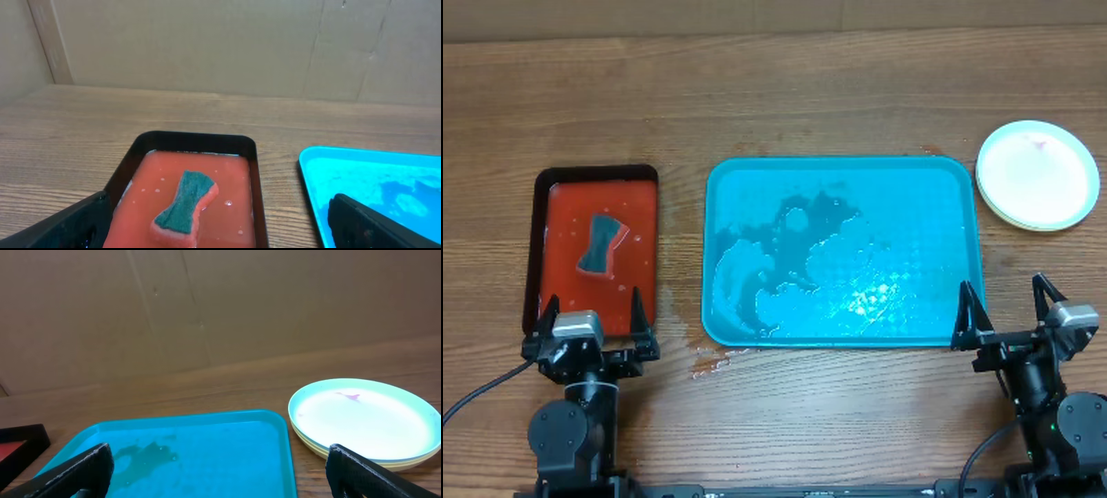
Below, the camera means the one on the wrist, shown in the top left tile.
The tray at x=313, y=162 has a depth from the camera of 37cm.
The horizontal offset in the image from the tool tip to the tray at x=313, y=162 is 15cm right.
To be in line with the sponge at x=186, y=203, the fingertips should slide 4cm left.
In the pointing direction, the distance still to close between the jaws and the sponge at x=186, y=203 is 12cm.
